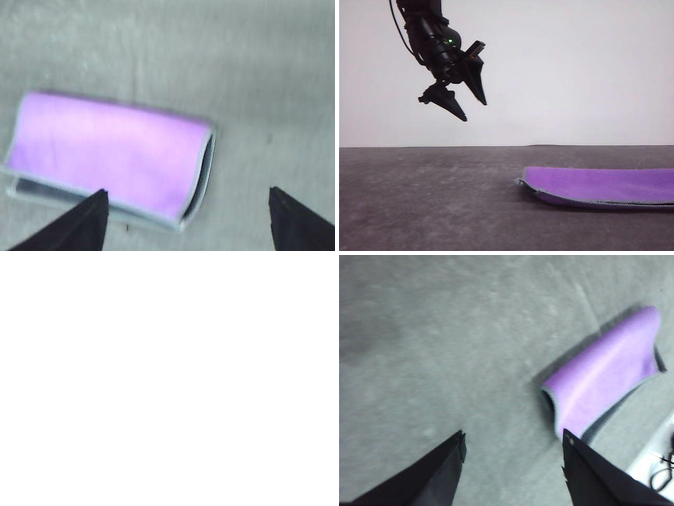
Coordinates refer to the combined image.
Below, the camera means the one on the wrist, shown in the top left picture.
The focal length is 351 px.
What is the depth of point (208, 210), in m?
0.383
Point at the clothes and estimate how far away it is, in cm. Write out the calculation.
Pixel: (114, 156)
Endpoints: (12, 137), (208, 180)
Size in the image = sqrt((208 - 12)^2 + (180 - 137)^2) = 201 px
Real size: about 23.8 cm
Distance from the camera = focal length * real size / size in the image = 351 * 23.8 / 201 = 41.6 cm
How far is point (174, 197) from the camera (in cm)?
38.1
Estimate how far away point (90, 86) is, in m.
0.437
